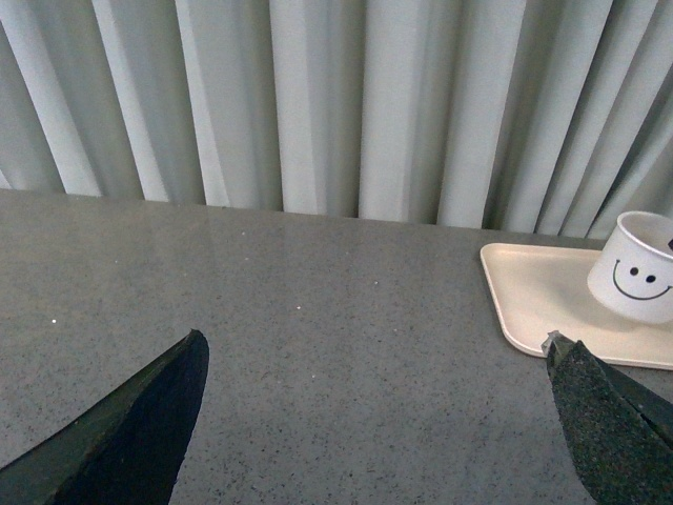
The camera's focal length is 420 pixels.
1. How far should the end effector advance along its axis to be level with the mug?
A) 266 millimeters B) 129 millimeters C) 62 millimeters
A) 266 millimeters
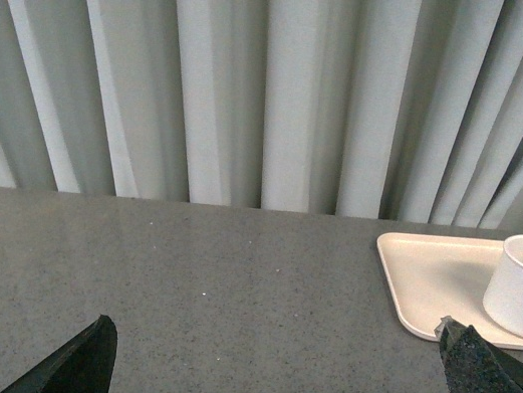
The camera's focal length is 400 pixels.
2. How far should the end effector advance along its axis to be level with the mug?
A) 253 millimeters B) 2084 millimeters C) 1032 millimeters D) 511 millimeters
A) 253 millimeters
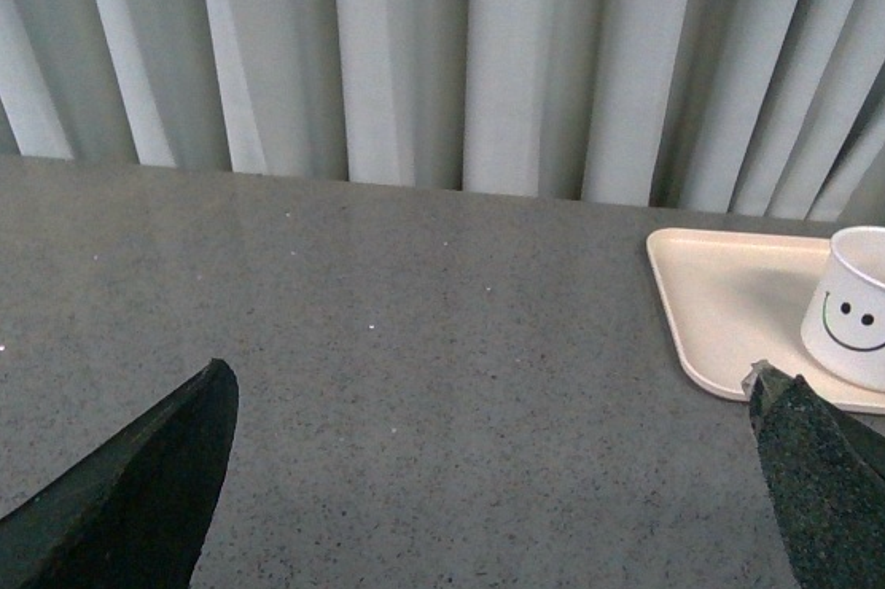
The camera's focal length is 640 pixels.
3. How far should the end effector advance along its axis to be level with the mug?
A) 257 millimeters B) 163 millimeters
A) 257 millimeters
